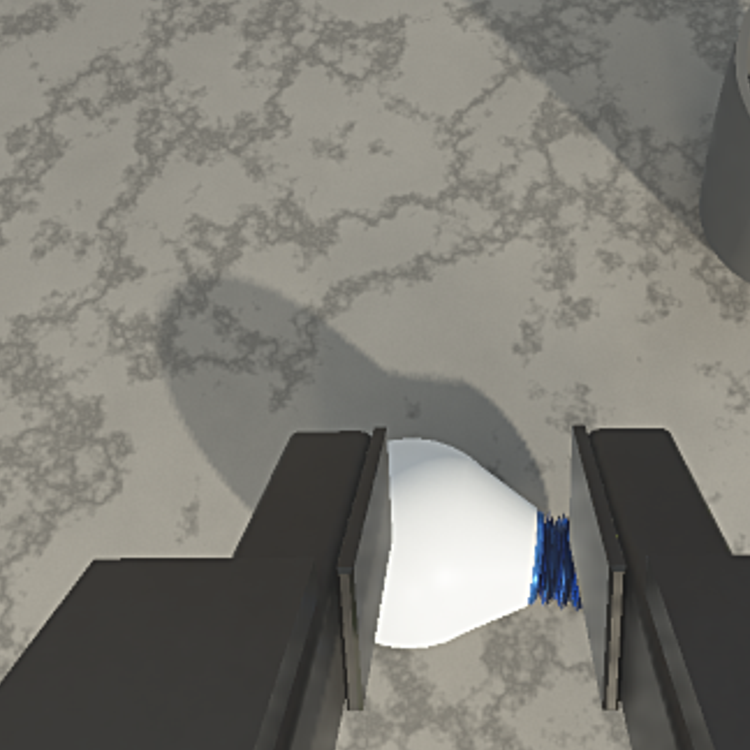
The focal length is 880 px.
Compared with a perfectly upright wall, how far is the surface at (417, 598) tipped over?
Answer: 51 degrees.
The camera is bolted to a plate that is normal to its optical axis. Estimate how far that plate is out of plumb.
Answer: 71 degrees.
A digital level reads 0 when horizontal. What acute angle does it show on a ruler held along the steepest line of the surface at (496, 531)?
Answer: 31 degrees.
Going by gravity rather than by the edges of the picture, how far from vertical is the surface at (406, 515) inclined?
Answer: 84 degrees.
